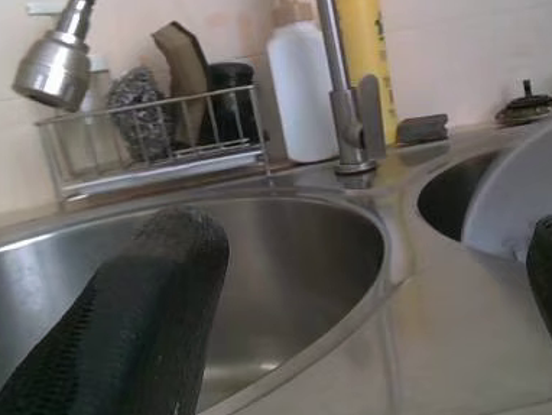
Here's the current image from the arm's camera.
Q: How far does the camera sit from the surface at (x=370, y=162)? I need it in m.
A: Maybe 0.506m.
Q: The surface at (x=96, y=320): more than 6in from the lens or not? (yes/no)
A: No
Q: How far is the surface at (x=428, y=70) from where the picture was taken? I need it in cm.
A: Looks like 60.1cm.
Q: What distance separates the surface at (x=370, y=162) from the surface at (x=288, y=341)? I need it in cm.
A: It's about 16.5cm.
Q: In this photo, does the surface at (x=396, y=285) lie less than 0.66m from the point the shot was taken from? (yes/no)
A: Yes
